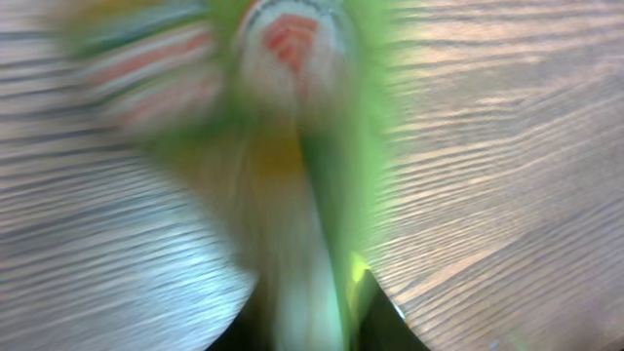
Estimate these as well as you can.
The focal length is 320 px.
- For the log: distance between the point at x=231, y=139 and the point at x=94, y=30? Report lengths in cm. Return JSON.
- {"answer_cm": 5.4}
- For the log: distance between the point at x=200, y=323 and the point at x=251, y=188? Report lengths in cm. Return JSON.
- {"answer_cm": 6.9}
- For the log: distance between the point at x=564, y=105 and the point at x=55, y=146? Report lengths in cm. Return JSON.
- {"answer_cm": 24.0}
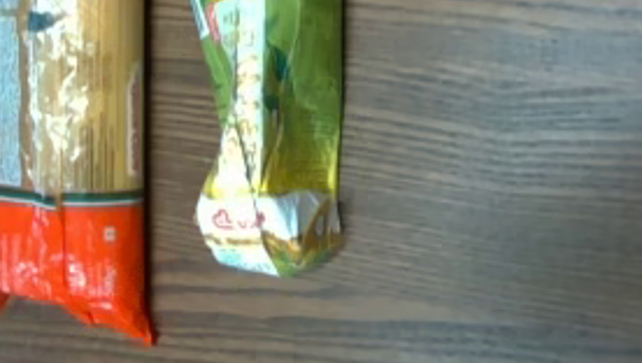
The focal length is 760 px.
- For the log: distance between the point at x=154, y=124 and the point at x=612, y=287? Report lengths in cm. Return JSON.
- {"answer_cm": 20.5}
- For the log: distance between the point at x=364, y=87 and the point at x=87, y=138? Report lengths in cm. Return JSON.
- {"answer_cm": 12.0}
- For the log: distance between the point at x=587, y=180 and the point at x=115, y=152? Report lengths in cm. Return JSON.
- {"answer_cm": 19.4}
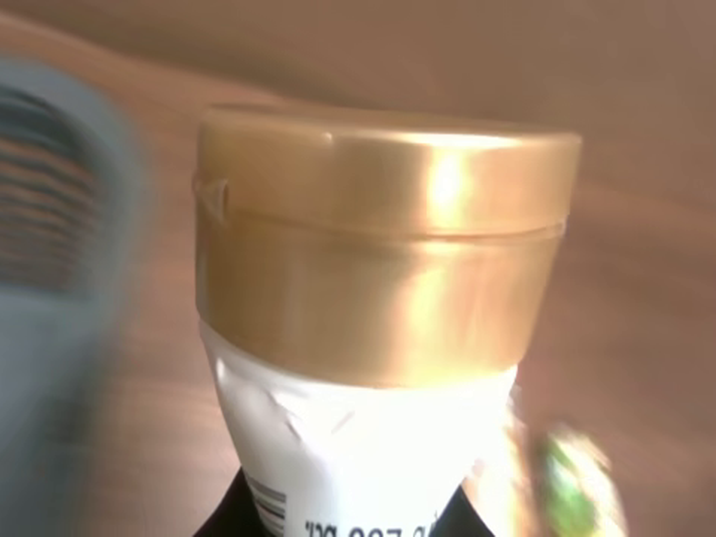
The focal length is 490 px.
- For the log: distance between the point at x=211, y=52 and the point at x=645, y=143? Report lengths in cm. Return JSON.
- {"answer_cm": 60.4}
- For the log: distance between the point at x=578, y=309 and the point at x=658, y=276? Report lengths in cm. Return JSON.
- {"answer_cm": 17.0}
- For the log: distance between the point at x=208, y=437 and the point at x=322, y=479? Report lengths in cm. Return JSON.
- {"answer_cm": 42.5}
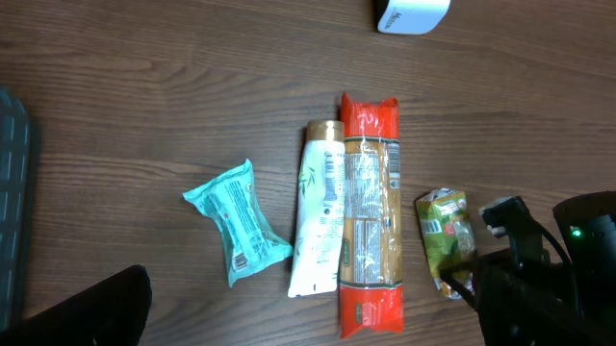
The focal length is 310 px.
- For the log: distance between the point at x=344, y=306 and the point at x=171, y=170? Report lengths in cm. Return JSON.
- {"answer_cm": 26.7}
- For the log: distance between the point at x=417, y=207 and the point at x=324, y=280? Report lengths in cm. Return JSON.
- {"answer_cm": 16.4}
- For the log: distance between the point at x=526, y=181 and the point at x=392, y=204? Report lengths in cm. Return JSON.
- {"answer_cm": 25.7}
